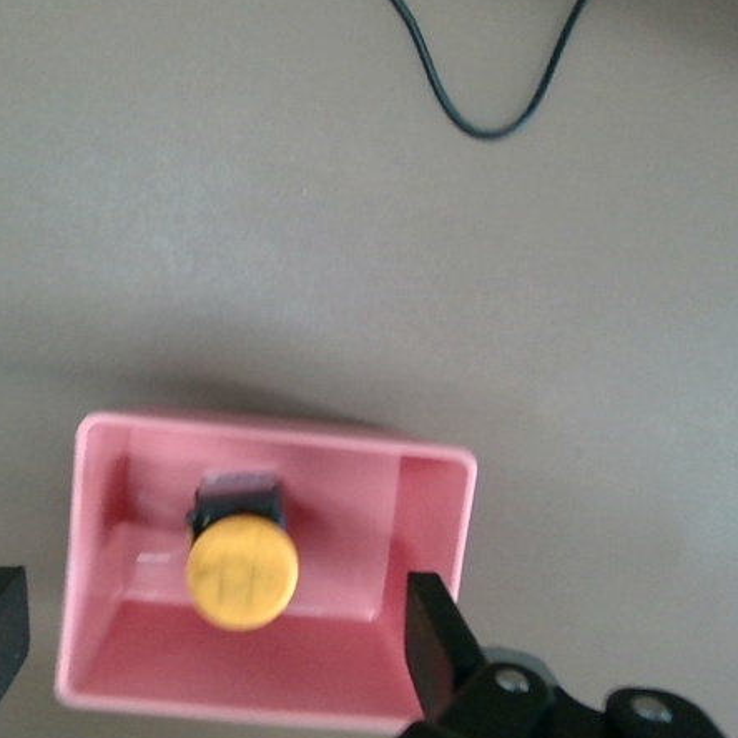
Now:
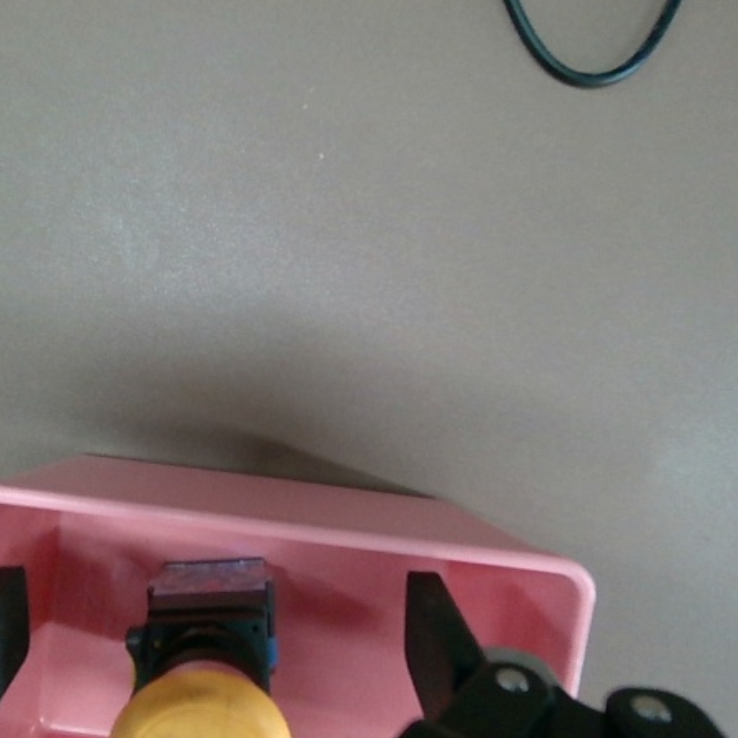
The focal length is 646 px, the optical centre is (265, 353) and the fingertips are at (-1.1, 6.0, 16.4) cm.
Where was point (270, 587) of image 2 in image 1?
[277, 488]
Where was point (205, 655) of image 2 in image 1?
[240, 516]
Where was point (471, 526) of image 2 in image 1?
[407, 436]
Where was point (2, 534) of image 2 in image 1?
[106, 450]
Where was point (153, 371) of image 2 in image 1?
[192, 345]
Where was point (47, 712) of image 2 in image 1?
[122, 586]
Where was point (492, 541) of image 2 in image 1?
[417, 443]
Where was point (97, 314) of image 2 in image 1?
[150, 307]
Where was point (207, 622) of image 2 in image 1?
[239, 503]
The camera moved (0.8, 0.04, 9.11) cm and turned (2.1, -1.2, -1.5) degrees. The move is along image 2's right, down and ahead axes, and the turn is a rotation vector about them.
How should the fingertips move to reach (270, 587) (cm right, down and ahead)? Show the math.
In image 1: (277, 488)
Lens distortion: small
With the camera's turn undone = (277, 488) rotated by (-2.1, 1.2, 1.5) degrees = (287, 513)
Disparity in y = 513 - 587 = -74 px
Pixels from centre = 513 - 353 = 160 px
Depth = (focal length × move down - pixels from centre × move ahead) / disparity = (646 × 0.04 - 160 × 9.11) / (-74) = (25.84 - 1457.6) / (-74) = -1431.76 / (-74) = 19.3 cm
Right of the camera = (x - centre x) × depth / focal length = (270 - 265) × 19.3 / 646 = 0.1 cm
Down from the camera = (y - centre y) × depth / focal length = (587 - 353) × 19.3 / 646 = 7.0 cm
From the fingertips = (right, down, depth) - fingertips = (0.1, 7.0, 19.3) - (-1.1, 6.0, 16.4) = (1.2, 1.0, 2.9) cm
Would the fingertips close on that exact spot? no
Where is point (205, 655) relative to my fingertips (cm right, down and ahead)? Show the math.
In image 1: (240, 516)
Lens distortion: small
With the camera's turn undone = (240, 516) rotated by (-2.1, 1.2, 1.5) degrees = (249, 541)
Disparity in y = 541 - 655 = -114 px
Pixels from centre = 541 - 353 = 188 px
Depth = (focal length × move down - pixels from centre × move ahead) / disparity = (646 × 0.04 - 188 × 9.11) / (-114) = (25.84 - 1712.68) / (-114) = -1686.84 / (-114) = 14.8 cm
Right of the camera = (x - centre x) × depth / focal length = (205 - 265) × 14.8 / 646 = -1.4 cm
Down from the camera = (y - centre y) × depth / focal length = (655 - 353) × 14.8 / 646 = 6.9 cm
From the fingertips = (right, down, depth) - fingertips = (-1.4, 6.9, 14.8) - (-1.1, 6.0, 16.4) = (-0.3, 0.9, -1.6) cm
Would the fingertips close on that exact spot? yes
